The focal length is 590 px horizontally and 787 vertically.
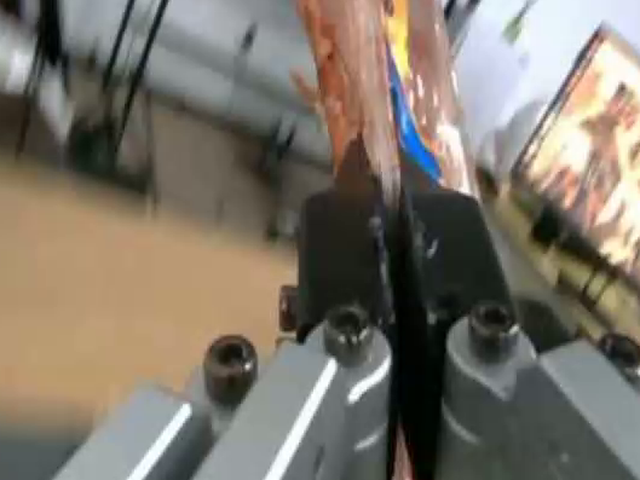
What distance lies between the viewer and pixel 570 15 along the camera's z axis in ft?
10.95

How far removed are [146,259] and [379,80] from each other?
57.4cm

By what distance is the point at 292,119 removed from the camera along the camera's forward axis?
3299 millimetres

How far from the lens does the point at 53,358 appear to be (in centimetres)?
50.3

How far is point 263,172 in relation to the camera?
3.24 meters

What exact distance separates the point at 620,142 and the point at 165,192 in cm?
175.3

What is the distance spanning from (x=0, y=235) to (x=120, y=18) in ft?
7.65

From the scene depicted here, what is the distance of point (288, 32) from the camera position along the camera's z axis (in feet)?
10.29

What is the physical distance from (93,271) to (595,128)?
1.32 meters

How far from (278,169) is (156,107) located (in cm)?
75.3

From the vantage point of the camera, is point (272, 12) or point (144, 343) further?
point (272, 12)

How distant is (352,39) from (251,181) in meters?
2.95

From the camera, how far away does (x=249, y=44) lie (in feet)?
10.08

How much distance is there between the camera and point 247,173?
122.69 inches

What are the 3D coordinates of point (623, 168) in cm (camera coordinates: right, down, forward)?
(76.4, -13.6, 145.6)

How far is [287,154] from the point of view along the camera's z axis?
133.71 inches

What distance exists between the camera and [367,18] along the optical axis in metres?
0.14

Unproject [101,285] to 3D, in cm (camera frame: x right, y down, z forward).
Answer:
(-21.9, 3.3, 59.5)

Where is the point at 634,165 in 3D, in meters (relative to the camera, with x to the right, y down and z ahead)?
(0.786, -0.142, 1.445)
